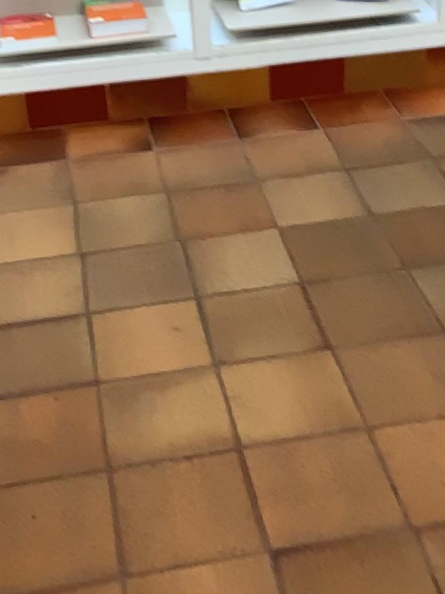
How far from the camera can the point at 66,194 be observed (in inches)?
114

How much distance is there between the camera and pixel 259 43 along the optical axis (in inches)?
133

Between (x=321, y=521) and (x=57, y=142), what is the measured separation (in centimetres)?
158

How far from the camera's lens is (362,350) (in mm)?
2309

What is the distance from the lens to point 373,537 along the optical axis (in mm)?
1901

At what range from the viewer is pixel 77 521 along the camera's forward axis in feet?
6.41

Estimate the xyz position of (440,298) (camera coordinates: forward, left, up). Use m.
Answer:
(2.45, -0.48, 0.00)

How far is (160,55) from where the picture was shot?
3.33 m

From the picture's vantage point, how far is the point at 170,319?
7.97 feet

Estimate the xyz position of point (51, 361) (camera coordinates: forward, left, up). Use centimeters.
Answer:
(233, 36, -13)

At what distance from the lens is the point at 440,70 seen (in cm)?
340

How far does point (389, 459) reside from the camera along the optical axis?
2.05 m

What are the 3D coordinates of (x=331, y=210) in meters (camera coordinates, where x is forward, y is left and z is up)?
(2.78, -0.28, 0.22)
